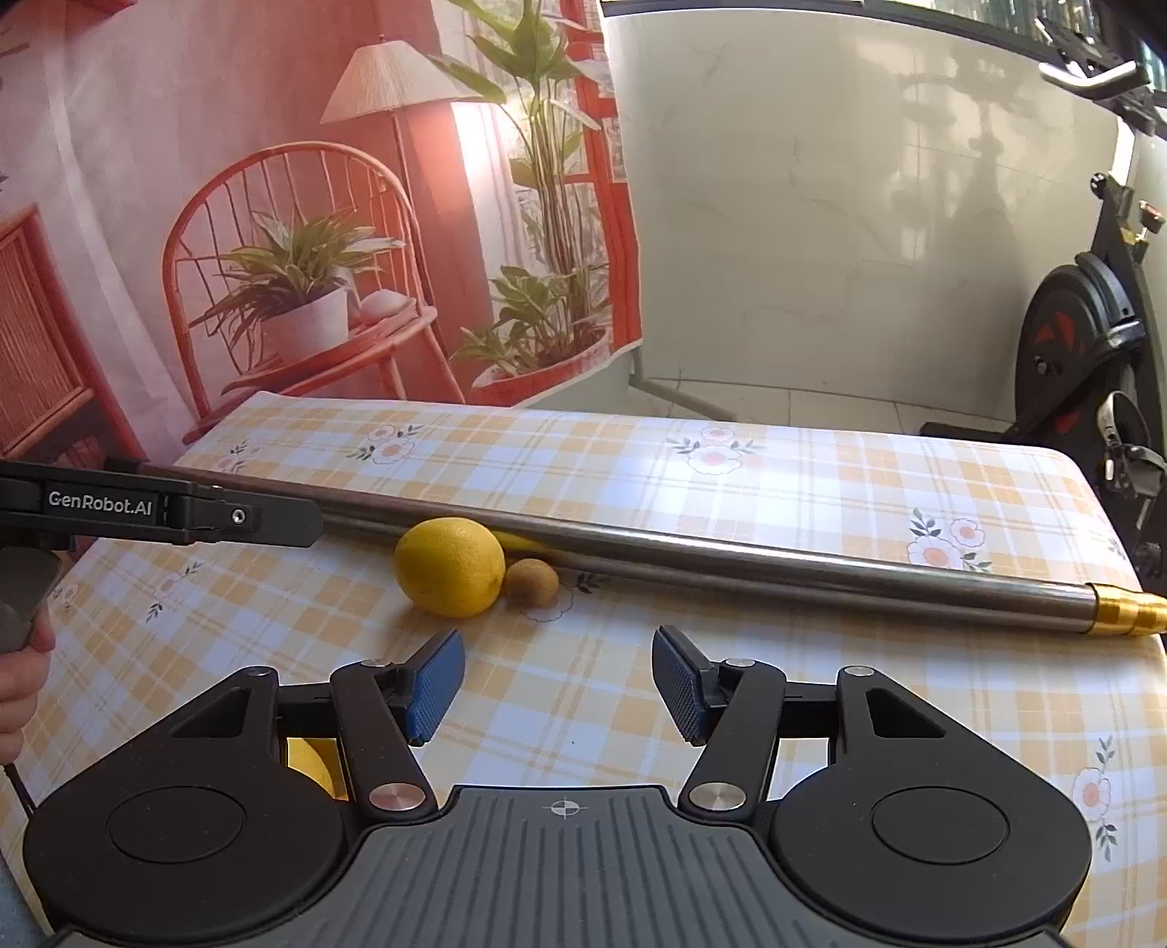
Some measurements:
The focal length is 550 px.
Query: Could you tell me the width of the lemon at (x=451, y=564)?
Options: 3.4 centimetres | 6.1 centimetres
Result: 6.1 centimetres
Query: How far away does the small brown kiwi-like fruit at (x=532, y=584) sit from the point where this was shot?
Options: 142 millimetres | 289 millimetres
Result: 289 millimetres
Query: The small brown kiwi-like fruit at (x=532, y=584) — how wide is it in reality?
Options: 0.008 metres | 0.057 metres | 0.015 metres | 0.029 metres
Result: 0.029 metres
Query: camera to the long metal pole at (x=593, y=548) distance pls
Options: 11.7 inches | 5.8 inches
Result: 11.7 inches
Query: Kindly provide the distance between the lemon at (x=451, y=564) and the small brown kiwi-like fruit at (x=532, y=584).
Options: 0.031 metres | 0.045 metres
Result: 0.045 metres
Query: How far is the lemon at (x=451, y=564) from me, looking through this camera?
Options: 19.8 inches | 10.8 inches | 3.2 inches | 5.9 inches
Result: 10.8 inches
